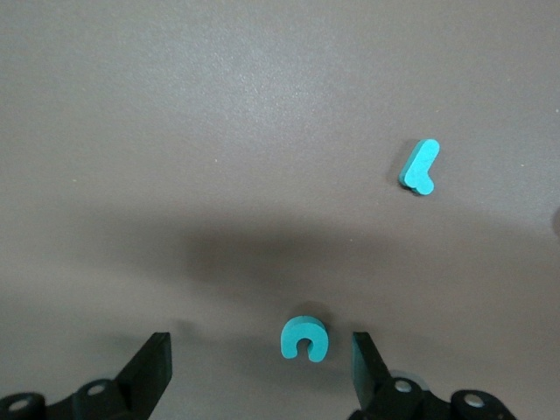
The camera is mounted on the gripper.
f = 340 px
Q: From where this photo was taken, how far away is the spot at pixel column 89, row 80? Use inches.
A: 6.0in
Q: Given 3in, is the spot at pixel column 40, row 233 nearer the camera than that?
A: No
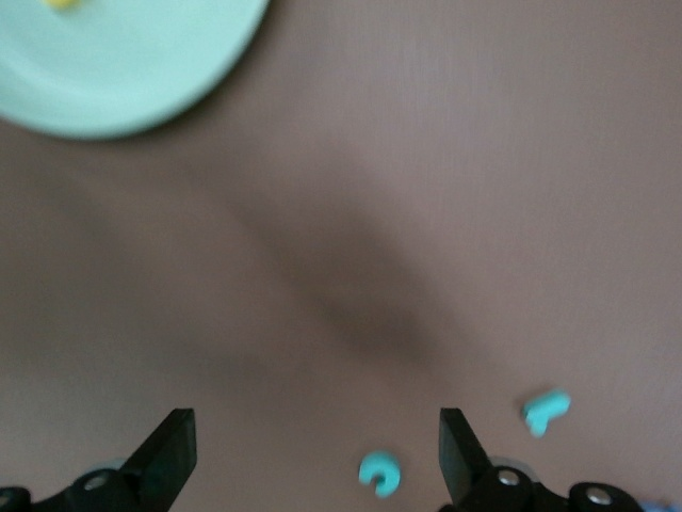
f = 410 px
Q: From where this photo was taken, how far away is the spot at pixel column 264, row 34? Use inches.
A: 7.9in
Q: Given 20in, is the spot at pixel column 227, row 28 nearer the camera than that?
A: Yes
